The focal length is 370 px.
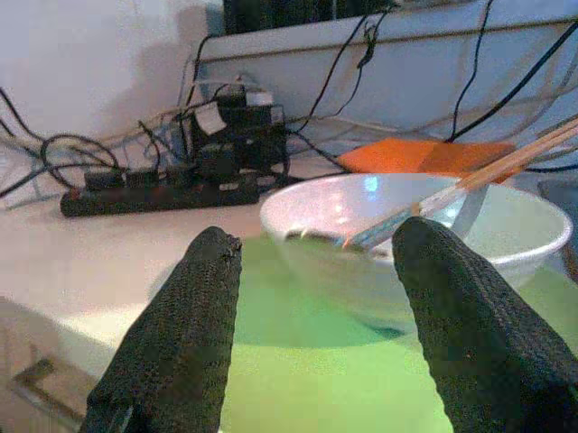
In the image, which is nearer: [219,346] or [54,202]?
[219,346]

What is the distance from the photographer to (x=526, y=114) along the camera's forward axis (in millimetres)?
499

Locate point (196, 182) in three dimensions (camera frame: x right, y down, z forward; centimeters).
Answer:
(-12.4, -4.5, 47.2)

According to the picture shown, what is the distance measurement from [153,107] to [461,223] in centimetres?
62.0

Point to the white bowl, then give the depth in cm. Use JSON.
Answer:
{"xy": [348, 281], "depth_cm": 16.3}

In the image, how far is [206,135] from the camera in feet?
2.034

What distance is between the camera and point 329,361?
188 mm

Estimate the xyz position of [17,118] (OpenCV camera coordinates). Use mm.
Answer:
(-377, -136, 495)

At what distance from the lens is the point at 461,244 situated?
8.2cm

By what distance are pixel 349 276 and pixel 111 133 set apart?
1.941 feet

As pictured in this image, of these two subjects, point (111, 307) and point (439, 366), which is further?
point (111, 307)

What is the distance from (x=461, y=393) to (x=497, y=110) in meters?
0.512

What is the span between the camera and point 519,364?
0.185ft

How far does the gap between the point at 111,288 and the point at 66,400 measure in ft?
0.327

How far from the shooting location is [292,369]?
18.3cm

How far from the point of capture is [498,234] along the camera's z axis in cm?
21.6

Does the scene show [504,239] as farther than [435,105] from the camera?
No

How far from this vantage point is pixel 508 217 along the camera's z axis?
21.6 cm
